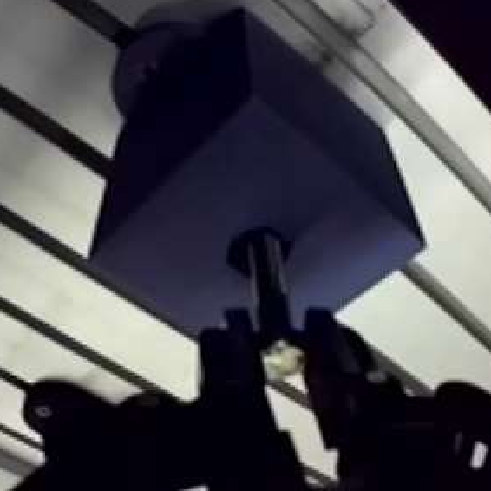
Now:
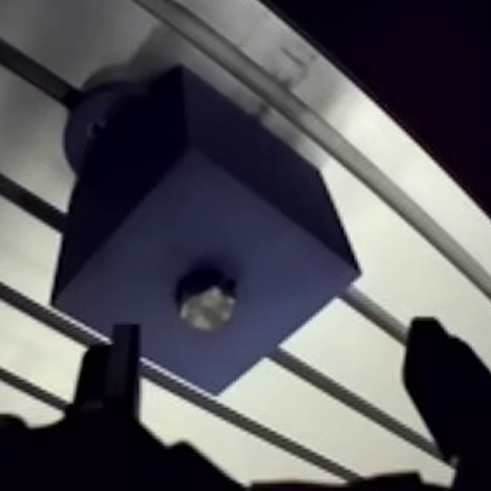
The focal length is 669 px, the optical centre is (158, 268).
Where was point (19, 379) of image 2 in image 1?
[50, 327]
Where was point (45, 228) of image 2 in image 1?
[88, 173]
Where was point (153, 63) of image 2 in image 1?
[212, 3]
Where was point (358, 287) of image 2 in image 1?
[419, 260]
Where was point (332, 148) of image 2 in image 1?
[397, 105]
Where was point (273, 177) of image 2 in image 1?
[337, 134]
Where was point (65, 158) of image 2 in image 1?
[112, 100]
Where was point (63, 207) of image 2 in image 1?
[108, 151]
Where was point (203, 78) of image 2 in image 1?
[266, 24]
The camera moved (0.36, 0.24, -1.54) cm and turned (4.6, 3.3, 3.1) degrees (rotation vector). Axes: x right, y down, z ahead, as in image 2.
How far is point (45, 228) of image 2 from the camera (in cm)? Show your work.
In image 1: (88, 173)
Lens distortion: small
Without the rotation = (88, 173) rotated by (-4.6, -3.3, -3.1) degrees = (46, 232)
Shift in y = 232 - 228 = 4 px, too small to triangulate
Depth ≈ 28.6 cm
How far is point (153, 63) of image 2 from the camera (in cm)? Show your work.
In image 1: (212, 3)
Lens distortion: too large to triangulate
Depth ≈ 24.1 cm
